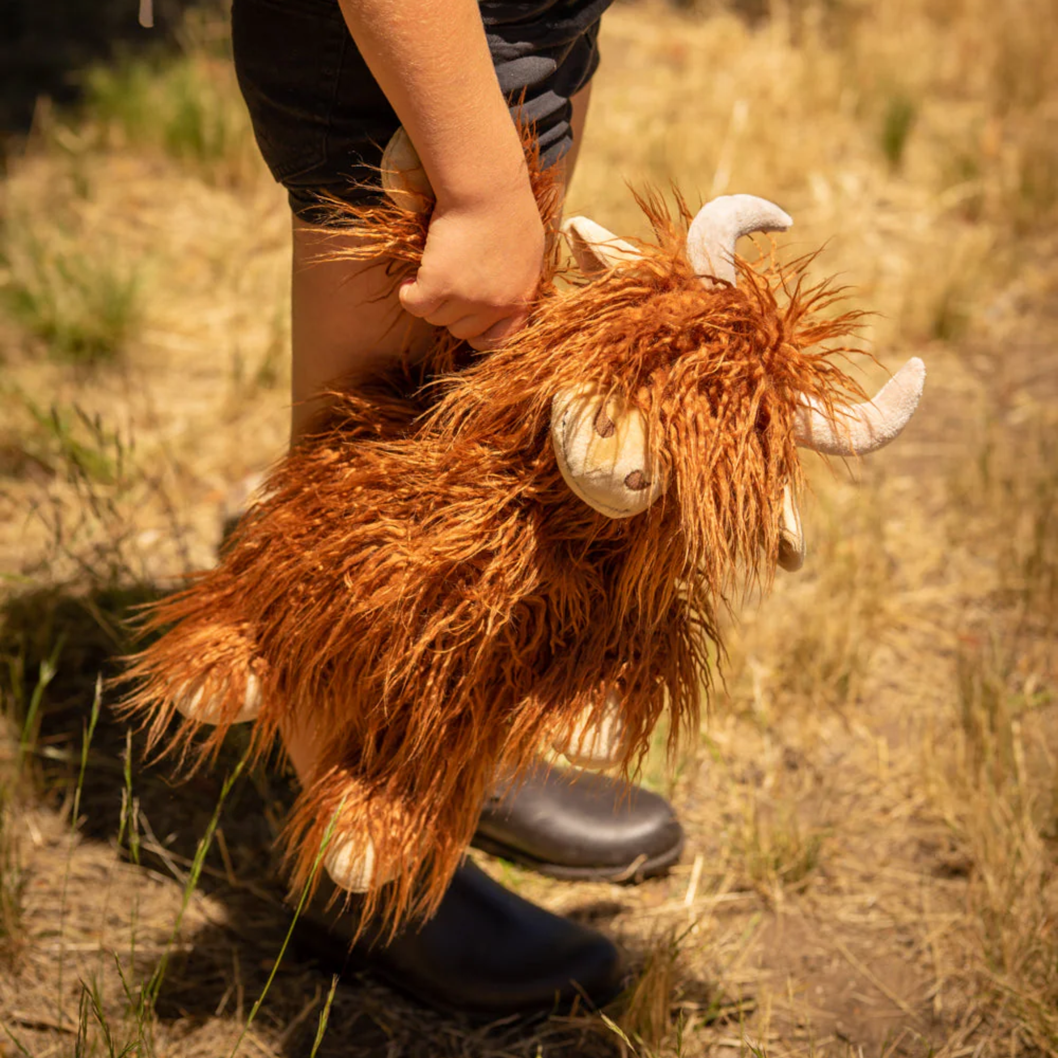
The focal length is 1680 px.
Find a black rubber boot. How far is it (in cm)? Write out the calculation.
Position in the image: (475, 953)
Edges: (294, 934), (618, 966)
Apparent size = √((618 − 294)² + (966 − 934)²) = 326 px
True size ≈ 18.8 cm
Distance = focal length × true size / apparent size = 1680 × 18.8 / 326 = 96.9 cm
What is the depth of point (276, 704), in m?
0.839
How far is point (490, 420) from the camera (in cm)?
75.9
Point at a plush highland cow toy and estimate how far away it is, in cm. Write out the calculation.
Position in the image: (516, 538)
Edges: (199, 753), (802, 283)
Apparent size = √((802 − 199)² + (753 − 283)²) = 765 px
True size ≈ 35.2 cm
Distance = focal length × true size / apparent size = 1680 × 35.2 / 765 = 77.3 cm
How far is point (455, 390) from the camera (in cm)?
77.5
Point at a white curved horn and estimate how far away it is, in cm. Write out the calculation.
Position in the image: (864, 417)
Edges: (801, 446), (924, 383)
Apparent size = √((924 − 801)² + (446 − 383)²) = 138 px
True size ≈ 6.1 cm
Distance = focal length × true size / apparent size = 1680 × 6.1 / 138 = 74.3 cm
